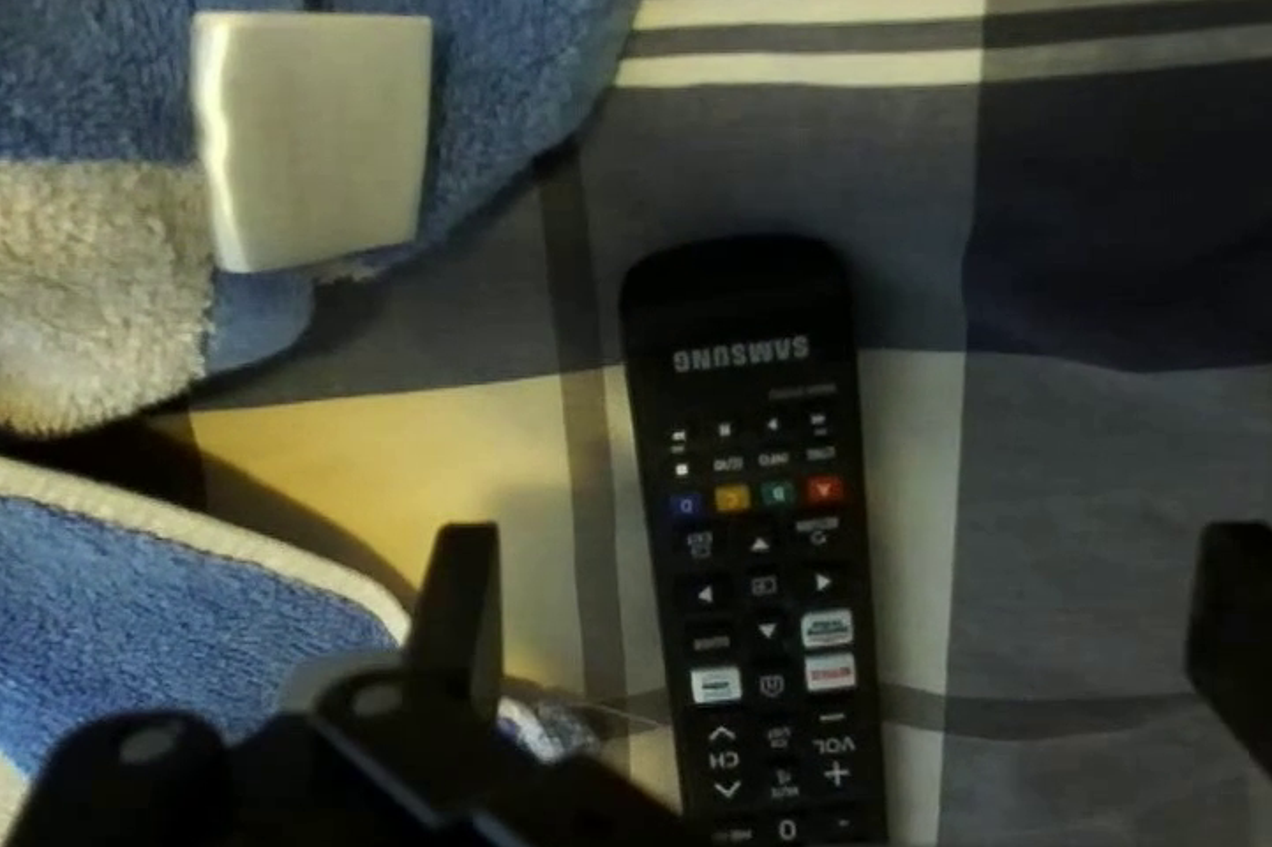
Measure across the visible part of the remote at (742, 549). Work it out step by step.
Physical span: about 4.2 cm
Opposite edges: (651, 555), (868, 541)
Apparent span = sqrt((868 - 651)^2 + (555 - 541)^2) = 217 px
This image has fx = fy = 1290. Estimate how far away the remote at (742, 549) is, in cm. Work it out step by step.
Depth = focal length * physical span / apparent span = 1290 * 4.2 / 217 = 25.0 cm
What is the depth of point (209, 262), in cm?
19.0
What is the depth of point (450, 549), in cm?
14.7
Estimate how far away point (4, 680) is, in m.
0.236
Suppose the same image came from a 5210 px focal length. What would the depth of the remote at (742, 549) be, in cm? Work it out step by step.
Depth = focal length * physical span / apparent span = 5210 * 4.2 / 217 = 100.8 cm
